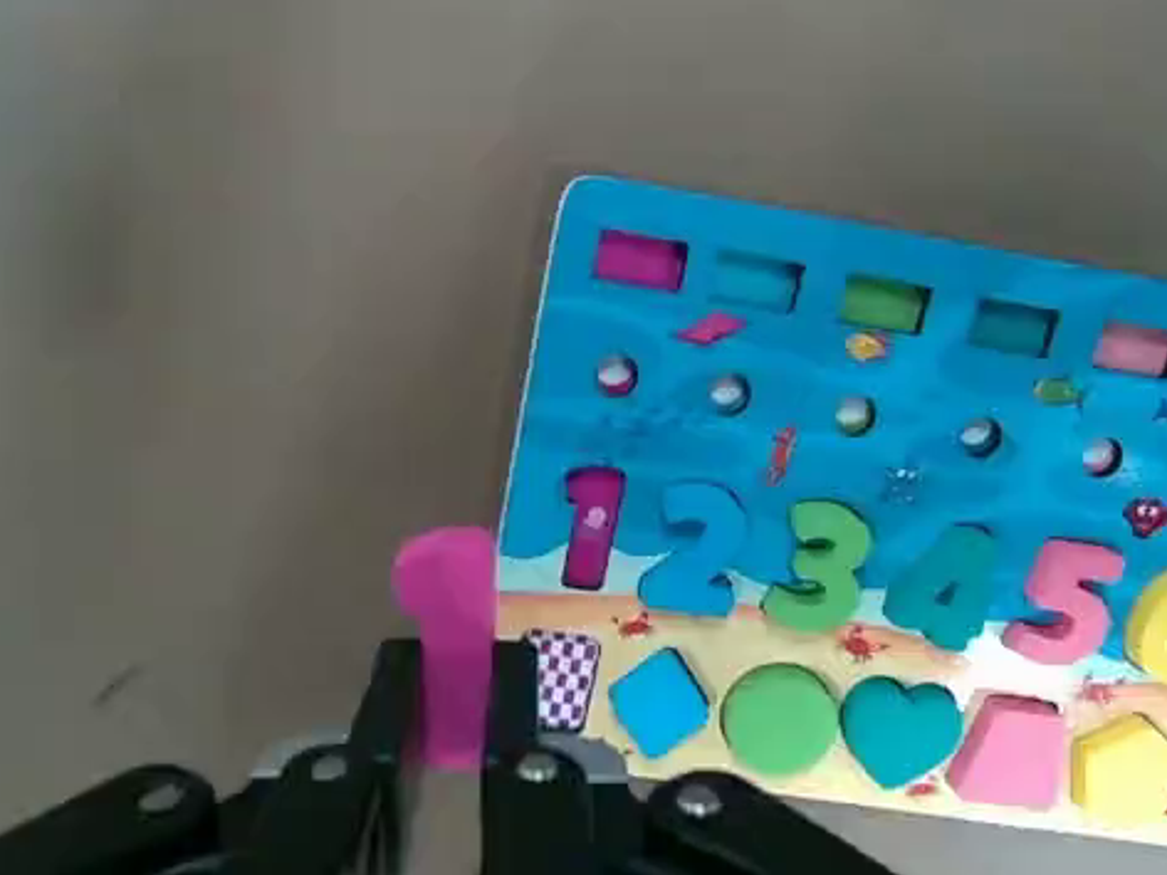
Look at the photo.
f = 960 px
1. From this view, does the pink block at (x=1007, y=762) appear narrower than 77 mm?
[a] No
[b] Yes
[b]
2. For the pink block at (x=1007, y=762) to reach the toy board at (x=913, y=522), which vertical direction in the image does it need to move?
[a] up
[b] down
[a]
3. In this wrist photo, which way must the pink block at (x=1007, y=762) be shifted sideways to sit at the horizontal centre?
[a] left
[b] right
[a]
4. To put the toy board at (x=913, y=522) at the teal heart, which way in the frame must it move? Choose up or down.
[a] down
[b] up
[a]
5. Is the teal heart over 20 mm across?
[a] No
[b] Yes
[b]
